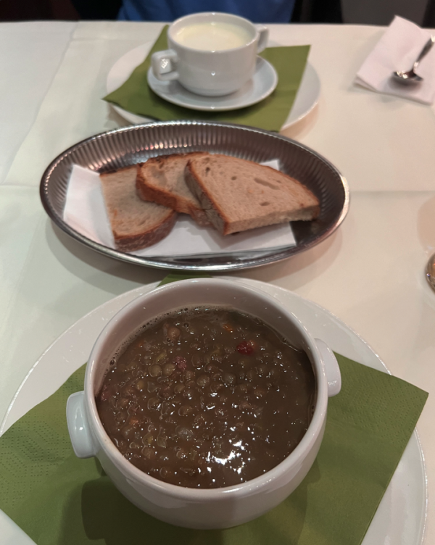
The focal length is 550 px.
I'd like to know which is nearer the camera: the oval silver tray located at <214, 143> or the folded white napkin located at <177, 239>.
folded white napkin
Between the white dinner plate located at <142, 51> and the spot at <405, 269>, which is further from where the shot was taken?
white dinner plate located at <142, 51>
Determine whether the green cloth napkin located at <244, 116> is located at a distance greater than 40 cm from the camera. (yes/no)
Yes.
